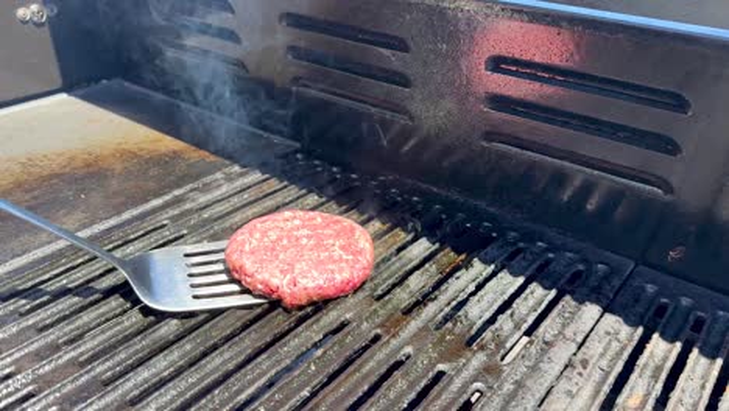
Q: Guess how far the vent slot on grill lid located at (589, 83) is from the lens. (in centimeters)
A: 81.6
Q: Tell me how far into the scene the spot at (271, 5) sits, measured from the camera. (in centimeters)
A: 98.5
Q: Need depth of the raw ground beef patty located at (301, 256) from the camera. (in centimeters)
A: 80.3
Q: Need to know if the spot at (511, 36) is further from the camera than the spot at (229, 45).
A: no
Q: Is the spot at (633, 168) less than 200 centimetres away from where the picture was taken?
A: yes
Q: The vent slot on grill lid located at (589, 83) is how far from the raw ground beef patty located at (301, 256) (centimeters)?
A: 27.5
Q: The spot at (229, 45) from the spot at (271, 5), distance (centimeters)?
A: 8.9
